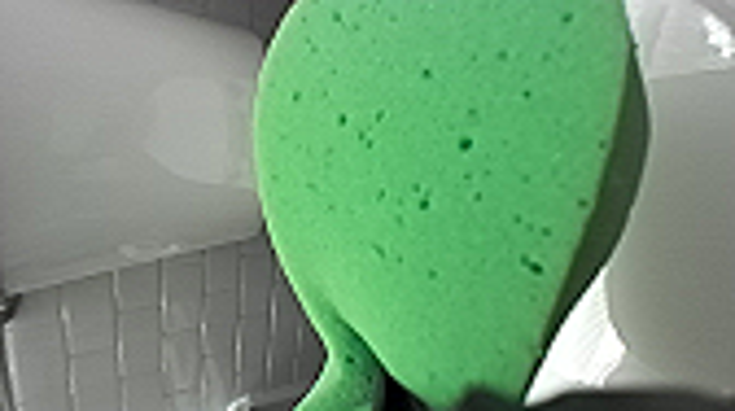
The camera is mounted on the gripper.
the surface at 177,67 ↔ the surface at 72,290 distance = 0.459 m
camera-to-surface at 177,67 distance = 0.498 m
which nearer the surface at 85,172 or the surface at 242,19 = the surface at 85,172
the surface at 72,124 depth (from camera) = 0.436 m
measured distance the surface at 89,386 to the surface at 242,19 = 0.745 m
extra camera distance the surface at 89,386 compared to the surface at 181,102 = 0.229 m
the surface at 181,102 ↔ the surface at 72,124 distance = 0.124 m
